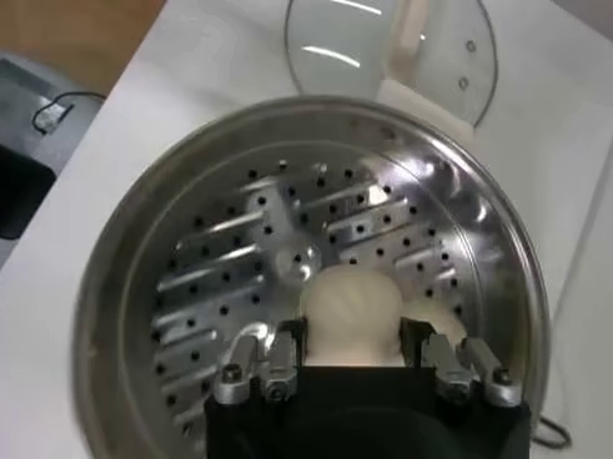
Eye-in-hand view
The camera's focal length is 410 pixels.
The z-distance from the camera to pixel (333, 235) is 33 centimetres.
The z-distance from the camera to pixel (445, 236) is 33 centimetres.
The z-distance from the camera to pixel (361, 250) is 33 centimetres.
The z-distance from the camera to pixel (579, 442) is 41 centimetres.
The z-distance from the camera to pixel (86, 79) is 120 centimetres.
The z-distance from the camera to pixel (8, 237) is 89 centimetres.
